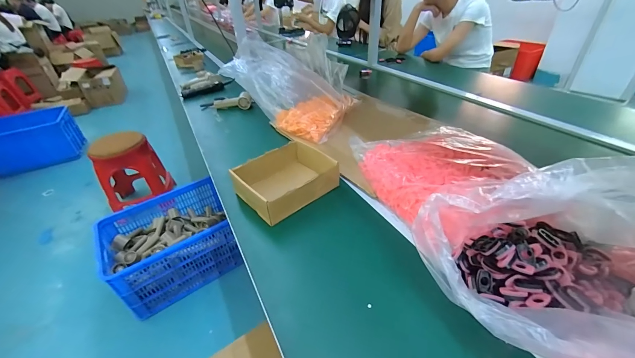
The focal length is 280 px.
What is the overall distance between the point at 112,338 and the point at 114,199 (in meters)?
0.76

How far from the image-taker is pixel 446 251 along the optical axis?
1.275 ft

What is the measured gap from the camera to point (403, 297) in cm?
43.5

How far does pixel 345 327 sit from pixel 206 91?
1.23 metres

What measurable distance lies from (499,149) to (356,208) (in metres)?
0.36

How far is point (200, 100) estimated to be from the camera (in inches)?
51.09

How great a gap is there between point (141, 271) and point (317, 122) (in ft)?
3.04

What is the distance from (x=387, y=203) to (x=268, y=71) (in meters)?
0.57

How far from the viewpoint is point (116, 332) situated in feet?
3.88

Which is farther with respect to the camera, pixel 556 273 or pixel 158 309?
pixel 158 309

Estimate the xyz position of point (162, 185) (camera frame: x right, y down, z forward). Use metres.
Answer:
(-1.003, 0.043, 1.788)

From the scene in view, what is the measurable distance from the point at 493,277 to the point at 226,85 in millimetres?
1332

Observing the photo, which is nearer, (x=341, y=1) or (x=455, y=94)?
(x=455, y=94)

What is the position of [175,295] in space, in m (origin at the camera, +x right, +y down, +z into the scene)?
(-0.647, 0.531, 1.260)

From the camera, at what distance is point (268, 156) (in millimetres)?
715

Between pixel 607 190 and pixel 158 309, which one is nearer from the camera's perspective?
pixel 607 190

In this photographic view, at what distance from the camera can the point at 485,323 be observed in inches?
13.00

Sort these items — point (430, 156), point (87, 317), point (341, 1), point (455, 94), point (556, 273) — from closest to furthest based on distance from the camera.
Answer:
point (556, 273) → point (430, 156) → point (87, 317) → point (455, 94) → point (341, 1)

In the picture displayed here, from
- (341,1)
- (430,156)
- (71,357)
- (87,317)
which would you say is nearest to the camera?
(430,156)

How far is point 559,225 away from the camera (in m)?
0.48

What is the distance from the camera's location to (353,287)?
1.571 feet

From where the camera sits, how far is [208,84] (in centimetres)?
131.8

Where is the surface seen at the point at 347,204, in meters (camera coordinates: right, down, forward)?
(0.068, 0.058, 0.625)
